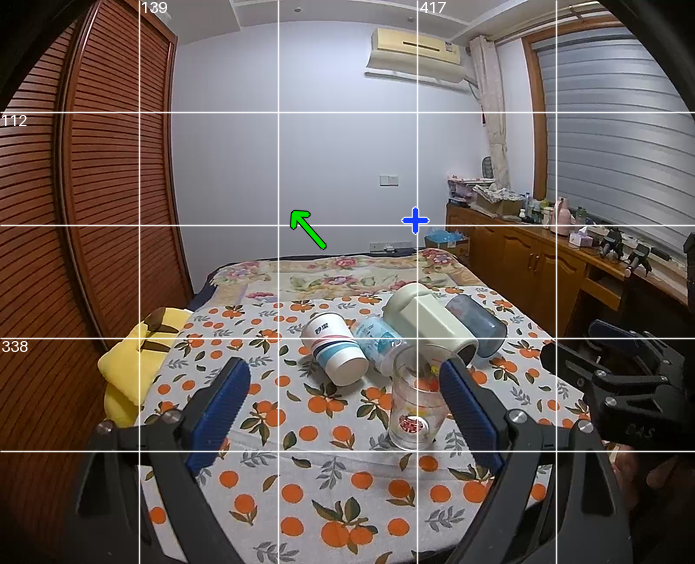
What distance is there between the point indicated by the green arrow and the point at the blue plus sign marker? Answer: 111 centimeters
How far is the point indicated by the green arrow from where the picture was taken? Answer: 218 centimeters
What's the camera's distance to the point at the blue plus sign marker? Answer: 240 centimeters
